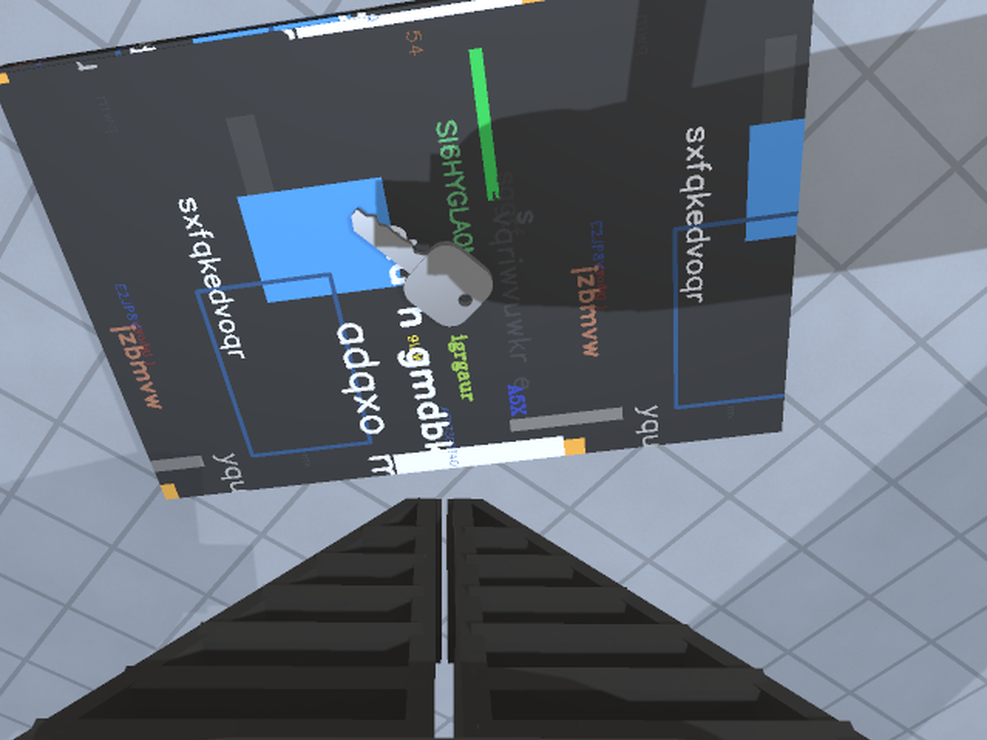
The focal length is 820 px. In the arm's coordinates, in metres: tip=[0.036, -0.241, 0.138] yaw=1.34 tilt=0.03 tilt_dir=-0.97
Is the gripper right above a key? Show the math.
Key: pixel (431, 272)
Where the gripper would land: (453, 224)
Gap right in the picture ≈ -0.006 m
Gap up in the picture ≈ -0.014 m
Picture right, in the arm's axes = (cos(yaw), sin(yaw)) = (cos(1.34), sin(1.34)) = (0.229, 0.973)
Picture up, in the arm's axes = (-sin(yaw), cos(yaw)) = (-0.973, 0.229)
Move = gap right × picture right + gap up × picture up = -0.006 × (0.229, 0.973) + (-0.014) × (-0.973, 0.229) = (0.012, -0.009) m
Target = tip + move = (0.036, -0.241) + (0.012, -0.009) = (0.048, -0.250) m
Distance to move = √(0.012² + (-0.009)²) = 0.015 m
Lined up (within 0.02 m)? 0.015 < 0.02, so yes
